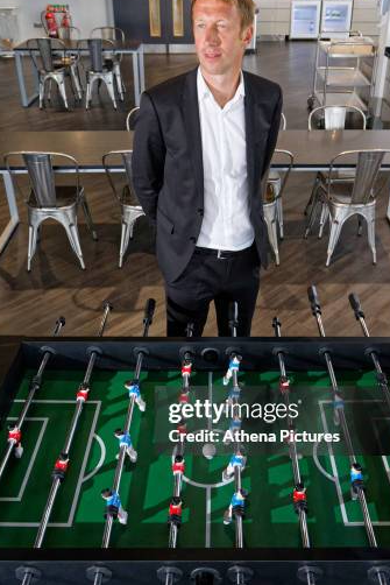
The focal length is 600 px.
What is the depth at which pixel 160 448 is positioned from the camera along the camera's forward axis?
1.65m

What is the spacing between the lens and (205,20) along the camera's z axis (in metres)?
1.76

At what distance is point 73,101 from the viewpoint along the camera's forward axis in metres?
8.48

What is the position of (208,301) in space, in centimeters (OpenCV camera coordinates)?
(6, 3, 238)

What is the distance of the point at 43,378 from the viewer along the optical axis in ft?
6.34

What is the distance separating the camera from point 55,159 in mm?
4133

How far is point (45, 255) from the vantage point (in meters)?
4.42

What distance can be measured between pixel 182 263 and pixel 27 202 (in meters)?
2.23

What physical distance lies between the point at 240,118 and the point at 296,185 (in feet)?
12.0

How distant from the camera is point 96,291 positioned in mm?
3967

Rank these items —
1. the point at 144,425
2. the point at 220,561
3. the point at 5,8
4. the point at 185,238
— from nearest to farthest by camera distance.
1. the point at 220,561
2. the point at 144,425
3. the point at 185,238
4. the point at 5,8

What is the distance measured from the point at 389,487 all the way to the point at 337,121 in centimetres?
397

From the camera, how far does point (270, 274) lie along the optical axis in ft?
13.5

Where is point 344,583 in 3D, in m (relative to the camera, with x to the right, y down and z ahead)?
(0.33, 0.64, 1.30)

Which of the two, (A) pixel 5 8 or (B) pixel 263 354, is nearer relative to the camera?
(B) pixel 263 354

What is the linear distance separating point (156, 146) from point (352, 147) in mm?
2520

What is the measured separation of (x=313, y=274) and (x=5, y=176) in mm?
2366

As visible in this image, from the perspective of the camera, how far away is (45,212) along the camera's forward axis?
4032 mm

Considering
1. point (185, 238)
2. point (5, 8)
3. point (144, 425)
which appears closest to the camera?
point (144, 425)

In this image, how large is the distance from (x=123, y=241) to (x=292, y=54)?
8.36 m

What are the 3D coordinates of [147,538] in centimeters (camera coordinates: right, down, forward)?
(-12, 60, 146)

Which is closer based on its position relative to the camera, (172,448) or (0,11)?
(172,448)

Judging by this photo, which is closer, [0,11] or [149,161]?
[149,161]
